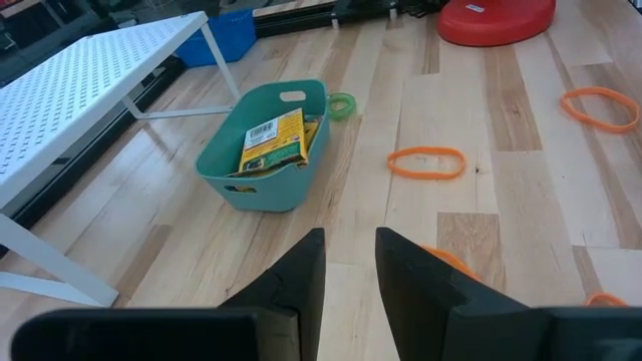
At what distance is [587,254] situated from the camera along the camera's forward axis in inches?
8.66

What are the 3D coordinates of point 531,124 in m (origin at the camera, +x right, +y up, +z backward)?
(0.204, 0.058, -0.316)

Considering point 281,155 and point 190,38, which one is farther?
point 190,38

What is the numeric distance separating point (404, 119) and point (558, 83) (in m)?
0.166

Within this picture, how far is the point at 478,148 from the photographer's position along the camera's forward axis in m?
0.312

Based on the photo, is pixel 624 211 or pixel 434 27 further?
pixel 434 27

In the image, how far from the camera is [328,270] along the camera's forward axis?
0.263 meters

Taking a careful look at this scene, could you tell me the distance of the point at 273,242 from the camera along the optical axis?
298 millimetres

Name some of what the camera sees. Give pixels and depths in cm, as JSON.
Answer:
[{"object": "yellow-and-green crayon box", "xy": [273, 145], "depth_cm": 32.7}]

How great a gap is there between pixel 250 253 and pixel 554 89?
355 mm

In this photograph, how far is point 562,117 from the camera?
0.312 meters

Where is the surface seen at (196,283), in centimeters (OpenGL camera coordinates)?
(-11.3, -8.9, -28.8)

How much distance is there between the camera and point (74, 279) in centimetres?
26.2

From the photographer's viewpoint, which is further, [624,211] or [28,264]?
[28,264]

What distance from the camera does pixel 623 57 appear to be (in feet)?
1.148

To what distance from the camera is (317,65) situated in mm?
522

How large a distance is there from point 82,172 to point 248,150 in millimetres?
306

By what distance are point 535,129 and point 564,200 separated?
8.8cm
